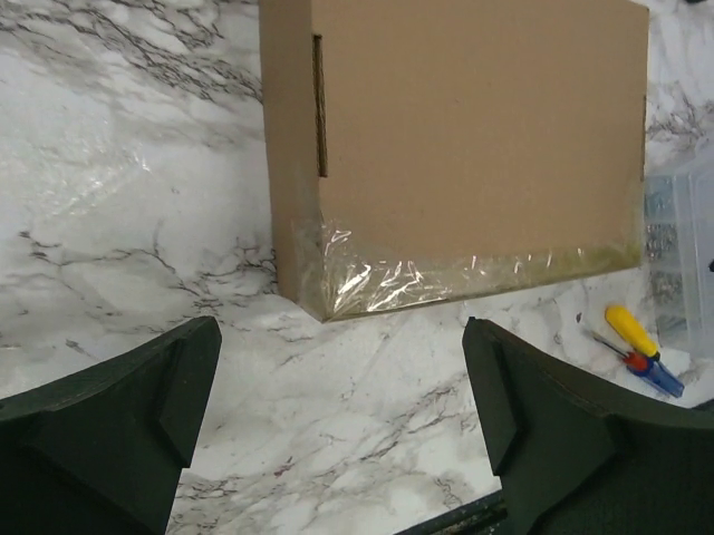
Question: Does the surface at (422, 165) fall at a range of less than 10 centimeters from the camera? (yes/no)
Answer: no

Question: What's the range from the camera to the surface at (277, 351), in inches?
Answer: 10.1 inches

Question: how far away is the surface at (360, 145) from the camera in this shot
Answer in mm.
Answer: 199 millimeters

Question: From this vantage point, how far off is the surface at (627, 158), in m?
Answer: 0.301 meters

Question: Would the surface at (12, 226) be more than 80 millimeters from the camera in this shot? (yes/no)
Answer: yes

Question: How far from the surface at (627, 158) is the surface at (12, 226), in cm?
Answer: 36.1 centimeters

